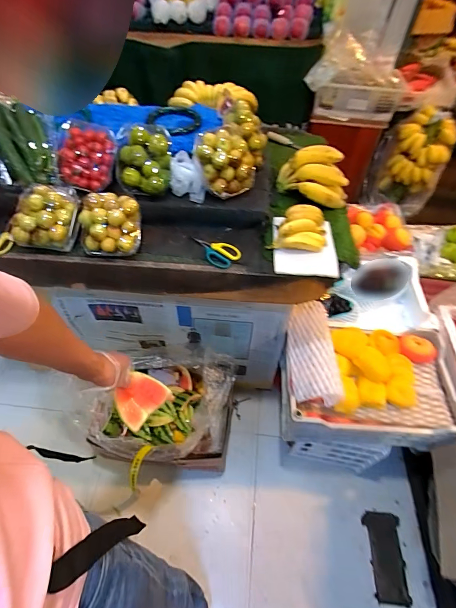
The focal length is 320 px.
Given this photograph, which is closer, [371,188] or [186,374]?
[186,374]

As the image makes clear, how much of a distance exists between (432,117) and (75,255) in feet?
7.121

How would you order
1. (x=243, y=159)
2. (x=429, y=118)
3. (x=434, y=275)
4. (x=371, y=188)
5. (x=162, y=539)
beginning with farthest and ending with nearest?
1. (x=371, y=188)
2. (x=429, y=118)
3. (x=434, y=275)
4. (x=162, y=539)
5. (x=243, y=159)

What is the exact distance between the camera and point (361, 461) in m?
1.181

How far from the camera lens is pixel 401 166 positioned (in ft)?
6.583

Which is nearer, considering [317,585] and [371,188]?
[317,585]

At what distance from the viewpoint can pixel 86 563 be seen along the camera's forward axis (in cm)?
38.1

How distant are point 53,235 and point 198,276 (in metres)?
0.351

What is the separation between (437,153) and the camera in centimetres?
189.4

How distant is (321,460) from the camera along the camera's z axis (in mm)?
1264

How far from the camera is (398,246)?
4.488 ft

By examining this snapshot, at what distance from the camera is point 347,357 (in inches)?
40.63

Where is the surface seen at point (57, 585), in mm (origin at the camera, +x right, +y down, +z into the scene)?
(-174, 289, 333)

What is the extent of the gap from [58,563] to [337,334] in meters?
0.930

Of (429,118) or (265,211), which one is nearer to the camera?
(265,211)

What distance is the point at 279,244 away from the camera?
0.771 meters

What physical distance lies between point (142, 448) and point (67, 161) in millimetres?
899

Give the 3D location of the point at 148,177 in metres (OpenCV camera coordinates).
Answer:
(-0.192, -0.305, 0.784)

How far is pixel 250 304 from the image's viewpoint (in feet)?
3.312

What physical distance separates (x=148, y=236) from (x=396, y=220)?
1.278 m

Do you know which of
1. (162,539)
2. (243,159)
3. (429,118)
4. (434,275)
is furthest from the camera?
(429,118)

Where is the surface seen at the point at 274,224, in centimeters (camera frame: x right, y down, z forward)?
(12.1, -20.8, 84.7)

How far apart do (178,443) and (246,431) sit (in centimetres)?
33.7
